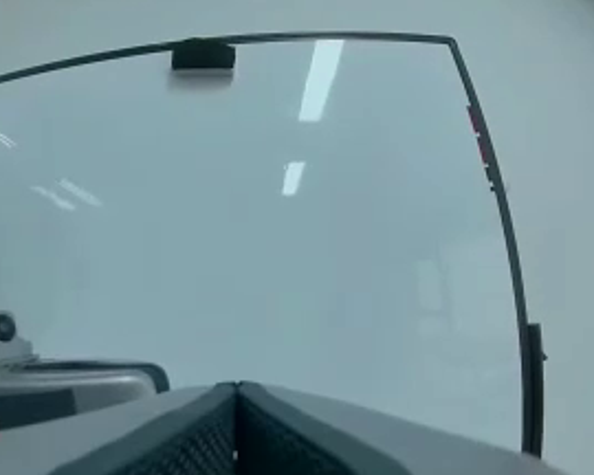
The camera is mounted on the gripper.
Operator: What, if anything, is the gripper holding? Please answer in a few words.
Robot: Nothing visible.
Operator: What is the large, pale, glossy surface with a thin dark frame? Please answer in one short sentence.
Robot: It is a whiteboard.
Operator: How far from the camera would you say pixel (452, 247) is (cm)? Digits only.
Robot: 54.3
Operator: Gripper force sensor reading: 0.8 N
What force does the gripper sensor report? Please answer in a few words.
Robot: 0.8 N
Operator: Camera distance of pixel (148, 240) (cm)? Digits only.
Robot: 47.8
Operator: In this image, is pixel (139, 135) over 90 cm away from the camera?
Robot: no
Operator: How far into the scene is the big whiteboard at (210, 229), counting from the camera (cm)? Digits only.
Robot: 49.4
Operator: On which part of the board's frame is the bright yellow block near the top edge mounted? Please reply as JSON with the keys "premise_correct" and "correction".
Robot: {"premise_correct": false, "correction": "The block at the top edge is black, not bright yellow."}
